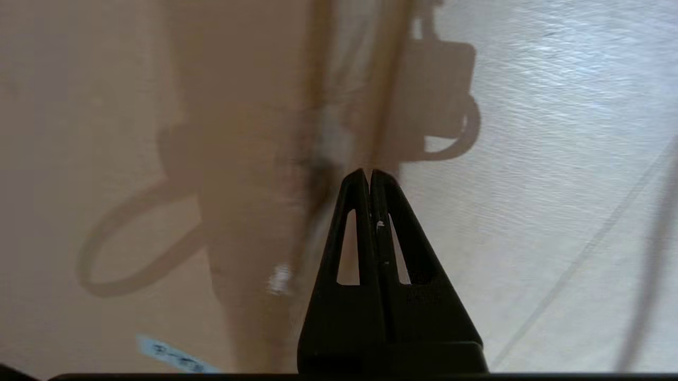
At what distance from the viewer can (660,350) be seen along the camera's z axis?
24.5 cm
